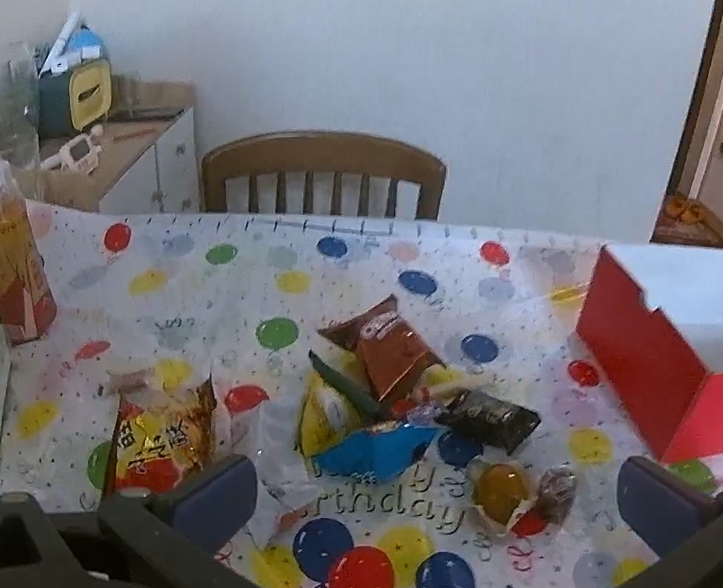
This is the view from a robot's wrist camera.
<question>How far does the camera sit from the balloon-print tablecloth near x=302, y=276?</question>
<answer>62.5 centimetres</answer>
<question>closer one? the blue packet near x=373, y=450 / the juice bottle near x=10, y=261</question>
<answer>the blue packet</answer>
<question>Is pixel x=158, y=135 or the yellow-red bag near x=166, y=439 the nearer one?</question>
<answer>the yellow-red bag near x=166, y=439</answer>
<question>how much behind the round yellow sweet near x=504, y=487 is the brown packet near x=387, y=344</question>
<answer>10.8 centimetres</answer>
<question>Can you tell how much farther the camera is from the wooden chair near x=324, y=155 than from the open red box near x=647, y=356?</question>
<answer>54.7 centimetres</answer>
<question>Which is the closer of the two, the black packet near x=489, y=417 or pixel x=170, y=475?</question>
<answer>pixel x=170, y=475</answer>
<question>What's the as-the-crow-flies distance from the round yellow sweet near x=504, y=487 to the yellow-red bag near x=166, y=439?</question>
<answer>23.3 centimetres</answer>
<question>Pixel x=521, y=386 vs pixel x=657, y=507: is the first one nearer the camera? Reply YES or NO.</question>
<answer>NO</answer>
